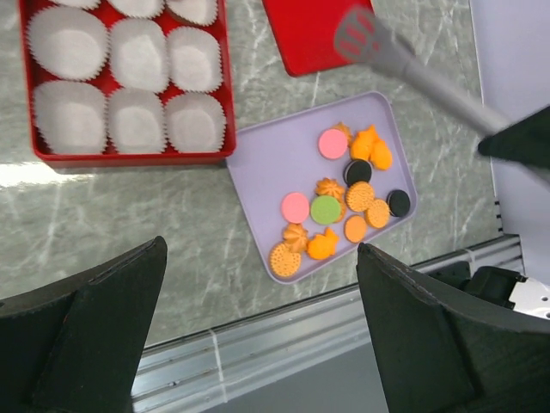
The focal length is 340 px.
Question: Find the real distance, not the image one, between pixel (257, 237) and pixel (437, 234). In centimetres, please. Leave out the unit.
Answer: 36.6

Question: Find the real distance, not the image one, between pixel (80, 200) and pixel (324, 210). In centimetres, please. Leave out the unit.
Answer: 30.9

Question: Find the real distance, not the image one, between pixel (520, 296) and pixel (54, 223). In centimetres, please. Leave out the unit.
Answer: 59.1

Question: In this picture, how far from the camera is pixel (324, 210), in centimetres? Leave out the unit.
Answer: 48.4

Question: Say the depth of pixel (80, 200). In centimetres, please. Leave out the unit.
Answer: 36.8

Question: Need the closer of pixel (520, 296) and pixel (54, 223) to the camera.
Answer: pixel (54, 223)

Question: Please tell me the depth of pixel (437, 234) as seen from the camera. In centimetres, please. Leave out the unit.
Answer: 62.1

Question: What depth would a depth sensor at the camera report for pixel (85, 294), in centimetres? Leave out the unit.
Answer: 8.7

